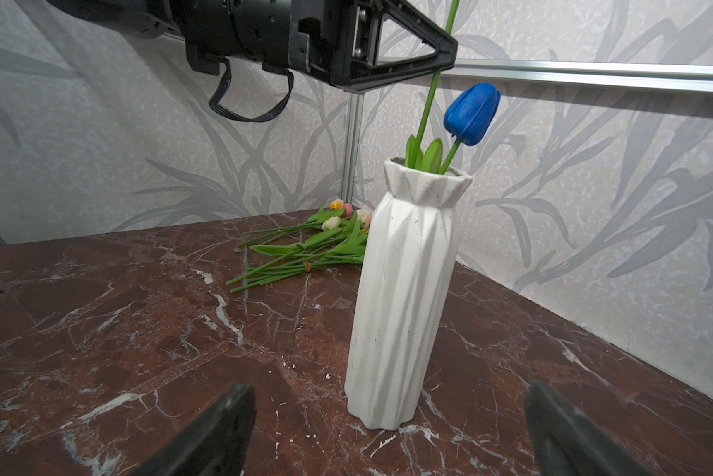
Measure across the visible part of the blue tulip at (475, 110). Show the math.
True size ≈ 3.0 cm
Edges: (457, 97), (490, 122)
Apparent size = √((490 - 457)² + (122 - 97)²) = 41 px
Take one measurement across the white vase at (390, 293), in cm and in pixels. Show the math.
True size ≈ 7.5 cm
Edges: (358, 287), (443, 304)
Apparent size = √((443 - 358)² + (304 - 287)²) = 87 px
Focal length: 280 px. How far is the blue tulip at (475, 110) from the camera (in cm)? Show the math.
Depth = focal length × true size / apparent size = 280 × 3.0 / 41 = 20.5 cm
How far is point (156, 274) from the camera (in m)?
0.44
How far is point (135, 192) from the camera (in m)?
0.59
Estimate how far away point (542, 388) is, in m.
0.09
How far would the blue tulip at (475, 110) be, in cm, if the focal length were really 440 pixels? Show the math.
Depth = focal length × true size / apparent size = 440 × 3.0 / 41 = 32.2 cm
